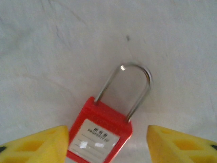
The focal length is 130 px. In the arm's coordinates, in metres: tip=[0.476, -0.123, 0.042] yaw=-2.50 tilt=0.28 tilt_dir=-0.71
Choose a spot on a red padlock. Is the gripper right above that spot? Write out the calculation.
Red padlock: pixel (99, 134)
Spot straight below the gripper: (108, 129)
Error right in the picture: about -0.007 m
Error up in the picture: about -0.005 m
Picture right, in the arm's axes = (cos(yaw), sin(yaw)) = (cos(-2.50), sin(-2.50)) = (-0.801, -0.598)
Picture up, in the arm's axes = (-sin(yaw), cos(yaw)) = (0.598, -0.801)
Move = error right * picture right + error up * picture up = -0.007 * (-0.801, -0.598) + (-0.005) * (0.598, -0.801) = (0.003, 0.008) m
Goal = tip + move = (0.476, -0.123) + (0.003, 0.008) = (0.479, -0.115) m
Distance to move = sqrt(0.003^2 + 0.008^2) = 0.009 m
Lined up (within 0.02 m)? 0.009 < 0.02, so yes
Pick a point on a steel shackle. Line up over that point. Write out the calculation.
Steel shackle: pixel (137, 86)
Spot straight below the gripper: (108, 129)
Error right in the picture: about 0.023 m
Error up in the picture: about 0.029 m
Picture right, in the arm's axes = (cos(yaw), sin(yaw)) = (cos(-2.50), sin(-2.50)) = (-0.801, -0.598)
Picture up, in the arm's axes = (-sin(yaw), cos(yaw)) = (0.598, -0.801)
Move = error right * picture right + error up * picture up = 0.023 * (-0.801, -0.598) + 0.029 * (0.598, -0.801) = (-0.001, -0.037) m
Goal = tip + move = (0.476, -0.123) + (-0.001, -0.037) = (0.475, -0.160) m
Distance to move = sqrt((-0.001)^2 + (-0.037)^2) = 0.037 m
Lined up to begin with (within 0.02 m)? 0.037 >= 0.02, so no
